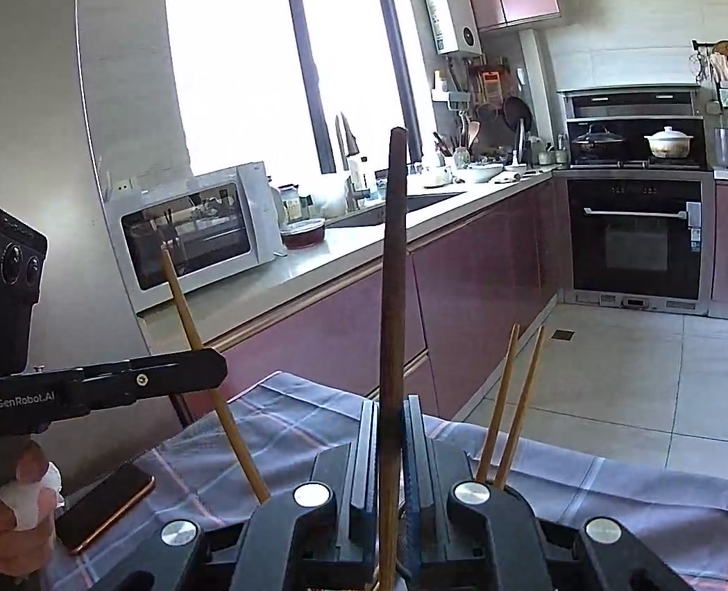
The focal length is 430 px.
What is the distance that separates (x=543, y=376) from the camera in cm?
171.2

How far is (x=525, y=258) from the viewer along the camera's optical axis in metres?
1.90

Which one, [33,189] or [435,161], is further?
[435,161]

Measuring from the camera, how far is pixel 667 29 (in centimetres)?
169.9

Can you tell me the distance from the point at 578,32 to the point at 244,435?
288.2 centimetres

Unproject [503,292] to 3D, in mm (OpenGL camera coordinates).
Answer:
(586, 15, -1731)

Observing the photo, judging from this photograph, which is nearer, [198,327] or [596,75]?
[198,327]

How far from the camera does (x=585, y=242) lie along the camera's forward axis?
6.982 feet

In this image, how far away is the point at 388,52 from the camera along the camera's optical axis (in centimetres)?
217.9

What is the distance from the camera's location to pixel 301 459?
1.462ft

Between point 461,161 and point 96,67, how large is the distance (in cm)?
184.3

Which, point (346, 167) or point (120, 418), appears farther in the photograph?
point (346, 167)

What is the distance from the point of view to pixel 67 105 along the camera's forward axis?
1.423ft

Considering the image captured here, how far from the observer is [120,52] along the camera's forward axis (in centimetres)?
99.7

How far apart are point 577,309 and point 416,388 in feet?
4.77

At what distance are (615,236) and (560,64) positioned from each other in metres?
1.23

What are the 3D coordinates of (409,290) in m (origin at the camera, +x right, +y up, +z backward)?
(0.127, 0.013, -1.195)
